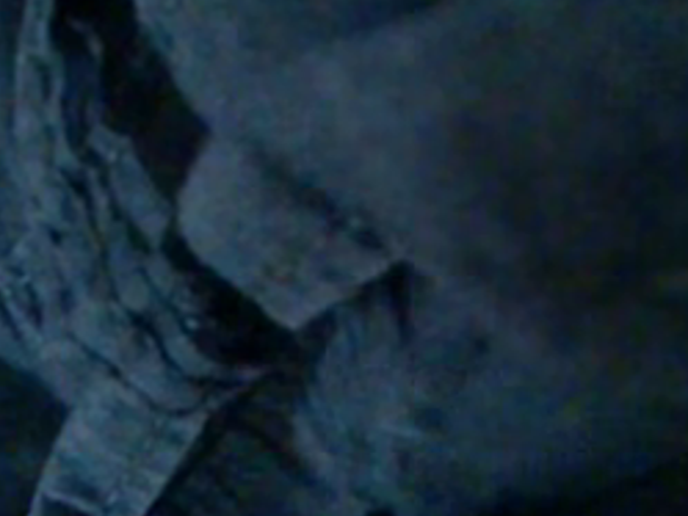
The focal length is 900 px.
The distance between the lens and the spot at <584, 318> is 10.9 cm.
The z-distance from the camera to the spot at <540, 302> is 11.0 cm.
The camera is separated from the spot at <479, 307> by 11.3 cm.
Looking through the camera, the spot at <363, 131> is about 11.5 cm away.
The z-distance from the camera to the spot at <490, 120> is 10.8 cm.
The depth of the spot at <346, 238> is 11.8 cm.
